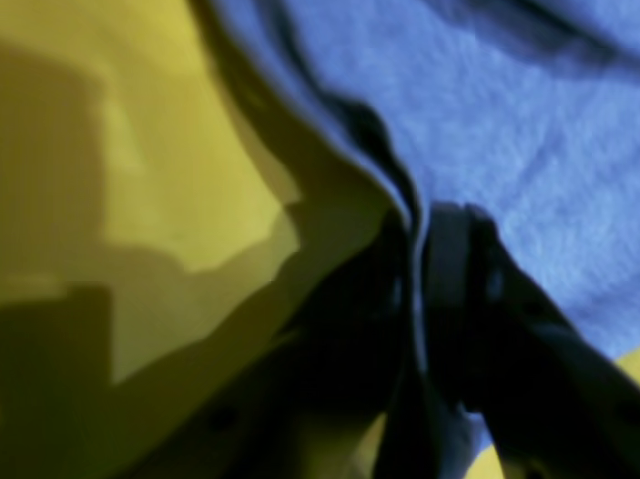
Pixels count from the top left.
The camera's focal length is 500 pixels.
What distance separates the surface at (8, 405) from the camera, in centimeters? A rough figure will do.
around 11 centimeters
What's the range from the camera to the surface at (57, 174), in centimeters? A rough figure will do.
around 11 centimeters
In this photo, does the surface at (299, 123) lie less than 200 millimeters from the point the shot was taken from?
yes
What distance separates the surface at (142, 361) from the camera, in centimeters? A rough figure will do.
around 11 centimeters
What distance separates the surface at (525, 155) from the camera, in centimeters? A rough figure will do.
around 13 centimeters
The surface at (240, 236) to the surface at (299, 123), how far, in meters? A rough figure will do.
around 0.03 meters
